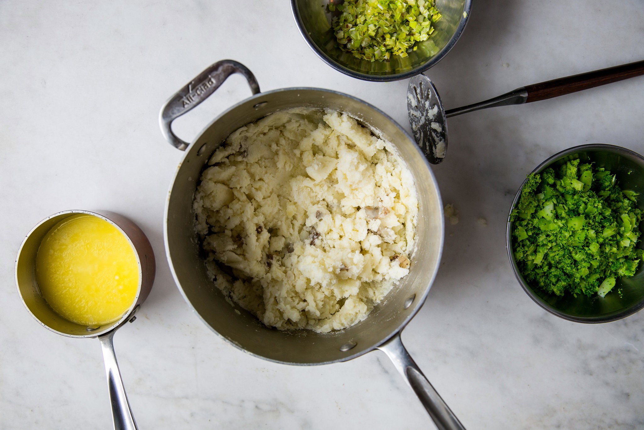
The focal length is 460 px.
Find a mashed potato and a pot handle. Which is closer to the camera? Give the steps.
Mashed potato: pixel (307, 218), depth ≈ 42.0 cm
Pot handle: pixel (200, 94), depth ≈ 33.9 cm
Comparison: 33.9 < 42.0
Answer: pot handle
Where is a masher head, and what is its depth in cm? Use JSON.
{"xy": [427, 118], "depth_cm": 42.5}
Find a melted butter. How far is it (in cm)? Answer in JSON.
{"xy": [87, 271], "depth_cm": 43.1}
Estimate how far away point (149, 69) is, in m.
0.464
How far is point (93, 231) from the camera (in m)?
0.433
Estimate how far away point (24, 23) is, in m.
0.467
